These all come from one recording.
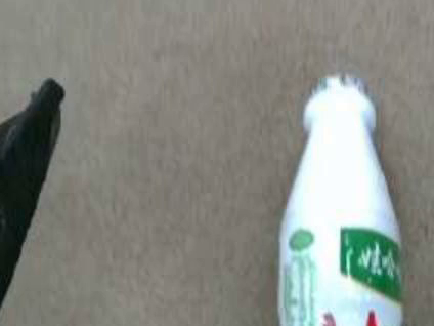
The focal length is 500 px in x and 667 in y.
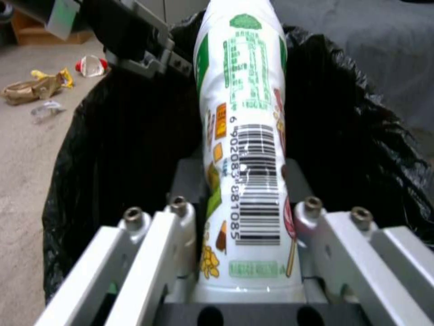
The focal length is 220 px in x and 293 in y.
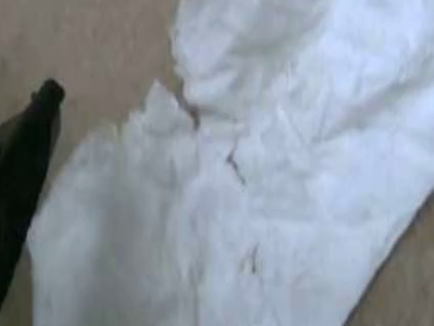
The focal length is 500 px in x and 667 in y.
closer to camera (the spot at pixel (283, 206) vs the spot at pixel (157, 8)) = the spot at pixel (283, 206)
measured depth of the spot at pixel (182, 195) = 0.166 m
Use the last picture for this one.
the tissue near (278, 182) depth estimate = 0.166 m
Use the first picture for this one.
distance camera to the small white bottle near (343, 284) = 0.188 m
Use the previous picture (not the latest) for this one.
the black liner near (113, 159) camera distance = 0.218 m
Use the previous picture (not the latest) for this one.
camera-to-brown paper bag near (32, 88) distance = 0.927 m
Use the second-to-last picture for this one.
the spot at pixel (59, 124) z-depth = 0.803 m
